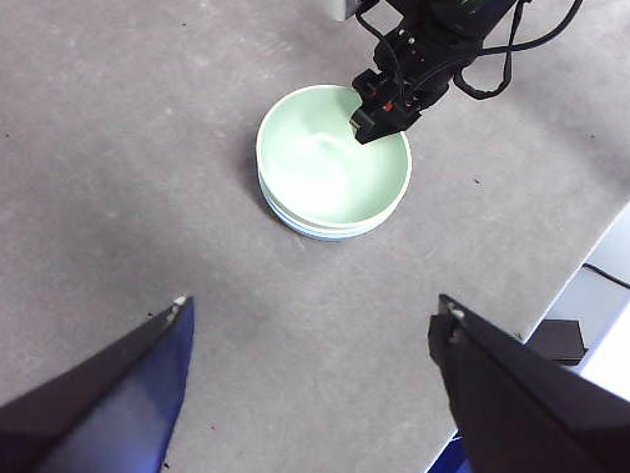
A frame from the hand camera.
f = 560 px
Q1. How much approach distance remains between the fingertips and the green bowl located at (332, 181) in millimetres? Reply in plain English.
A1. I'd say 414 mm.

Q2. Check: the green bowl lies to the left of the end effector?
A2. Nope.

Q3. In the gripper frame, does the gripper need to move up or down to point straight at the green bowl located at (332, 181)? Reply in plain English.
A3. Move the gripper down.

